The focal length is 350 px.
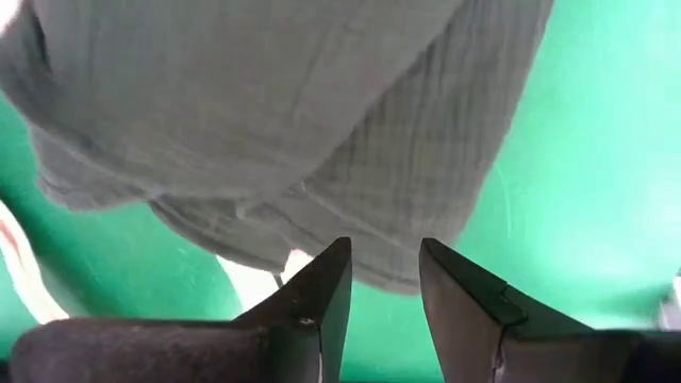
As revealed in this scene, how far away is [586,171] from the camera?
182 millimetres

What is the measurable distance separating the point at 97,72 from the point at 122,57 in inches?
0.56

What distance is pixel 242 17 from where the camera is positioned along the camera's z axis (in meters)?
0.144

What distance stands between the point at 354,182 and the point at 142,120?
10.6 cm

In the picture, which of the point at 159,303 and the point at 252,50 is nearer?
the point at 252,50

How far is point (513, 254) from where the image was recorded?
0.201m

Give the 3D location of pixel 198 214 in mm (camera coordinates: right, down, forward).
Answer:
(-77, 10, 183)

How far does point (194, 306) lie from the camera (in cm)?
21.6

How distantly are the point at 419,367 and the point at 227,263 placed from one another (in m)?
0.145

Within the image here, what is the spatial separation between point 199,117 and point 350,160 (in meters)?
0.075

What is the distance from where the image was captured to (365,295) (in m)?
0.209

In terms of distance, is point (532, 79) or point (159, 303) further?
point (159, 303)

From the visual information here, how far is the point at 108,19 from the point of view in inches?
5.65

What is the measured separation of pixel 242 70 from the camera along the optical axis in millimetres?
155

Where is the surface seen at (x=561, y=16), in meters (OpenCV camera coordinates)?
(0.097, -0.080, 0.152)

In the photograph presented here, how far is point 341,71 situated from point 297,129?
3.4 centimetres

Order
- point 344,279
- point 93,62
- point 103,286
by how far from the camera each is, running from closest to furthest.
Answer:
point 344,279 < point 93,62 < point 103,286

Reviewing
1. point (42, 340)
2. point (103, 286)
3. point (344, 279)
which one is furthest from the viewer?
point (103, 286)

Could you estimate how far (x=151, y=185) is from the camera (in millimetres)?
173

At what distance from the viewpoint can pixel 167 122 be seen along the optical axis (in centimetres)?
16.3

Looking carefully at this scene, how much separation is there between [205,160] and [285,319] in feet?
0.429

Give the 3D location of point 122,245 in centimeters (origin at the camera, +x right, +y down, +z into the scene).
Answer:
(-12.7, 2.9, 19.7)
